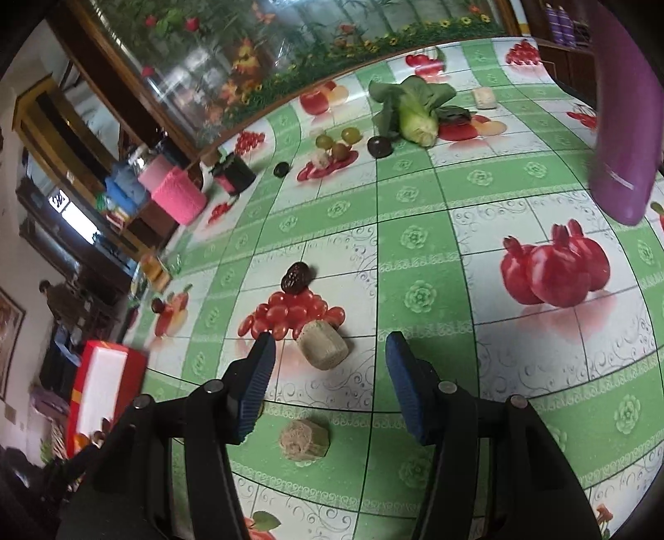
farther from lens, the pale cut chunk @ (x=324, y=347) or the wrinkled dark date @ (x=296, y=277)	the wrinkled dark date
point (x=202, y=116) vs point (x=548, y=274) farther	point (x=202, y=116)
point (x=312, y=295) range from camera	190 millimeters
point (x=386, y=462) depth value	103 millimeters
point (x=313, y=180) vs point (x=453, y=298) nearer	point (x=453, y=298)
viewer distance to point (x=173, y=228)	485 millimeters
